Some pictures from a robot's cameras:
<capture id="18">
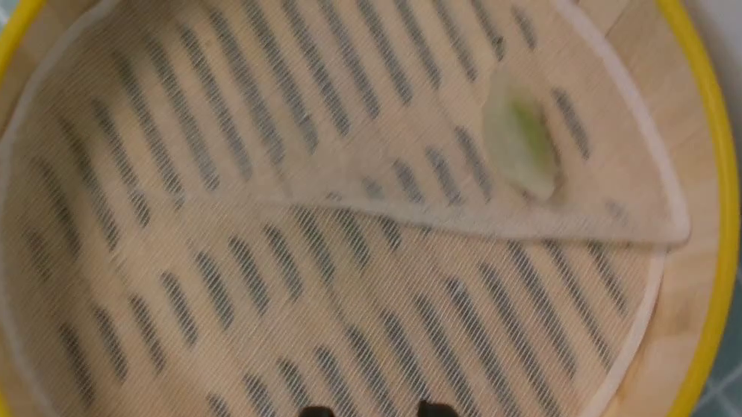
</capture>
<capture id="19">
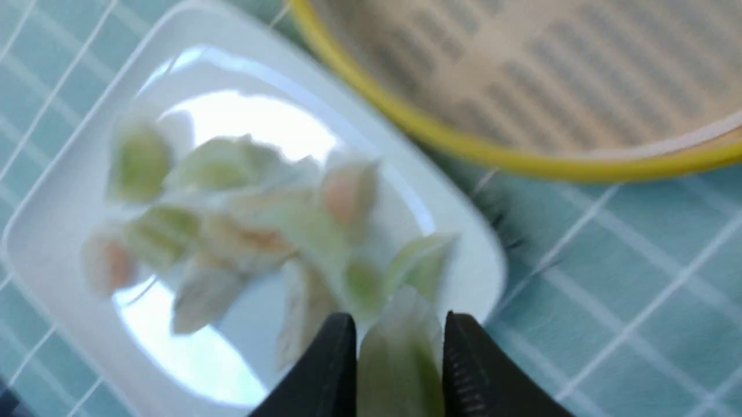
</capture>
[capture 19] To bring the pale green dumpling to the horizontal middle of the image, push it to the right.
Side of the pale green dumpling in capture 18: right.
